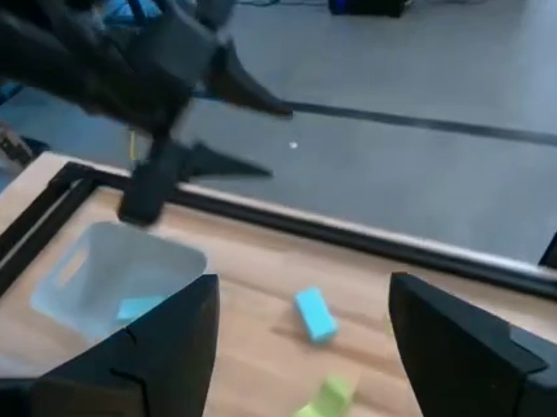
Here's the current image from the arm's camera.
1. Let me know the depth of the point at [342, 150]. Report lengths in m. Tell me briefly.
The estimated depth of the point at [342, 150] from the camera is 1.97 metres.
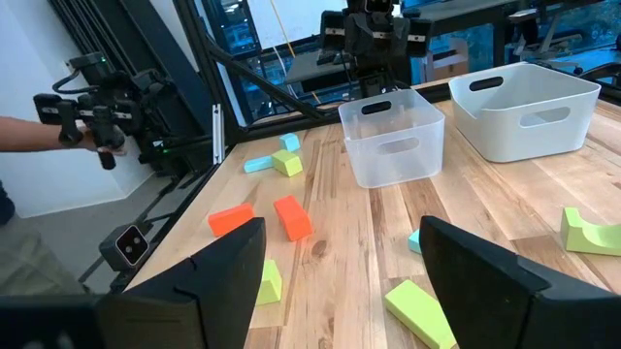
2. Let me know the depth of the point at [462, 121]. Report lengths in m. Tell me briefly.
The estimated depth of the point at [462, 121] from the camera is 0.53 metres.
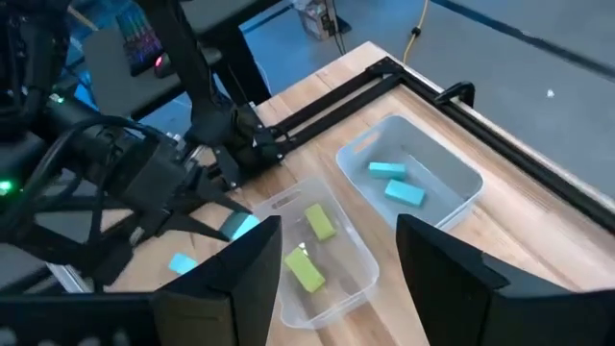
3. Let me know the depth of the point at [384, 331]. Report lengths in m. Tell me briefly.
The estimated depth of the point at [384, 331] from the camera is 0.42 metres.
